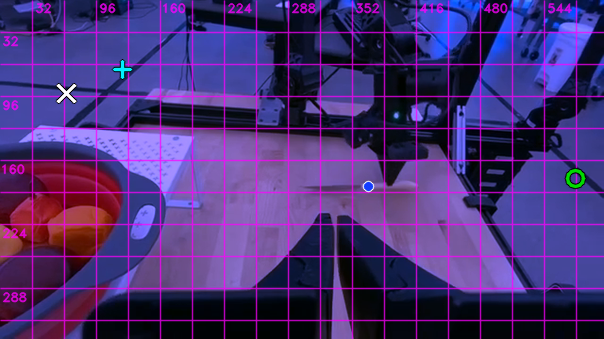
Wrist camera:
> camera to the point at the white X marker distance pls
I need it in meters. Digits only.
2.42
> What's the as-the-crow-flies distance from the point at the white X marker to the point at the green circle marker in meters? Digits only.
3.88
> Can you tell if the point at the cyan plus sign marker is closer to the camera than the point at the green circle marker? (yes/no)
no
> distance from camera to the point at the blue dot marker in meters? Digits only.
0.60
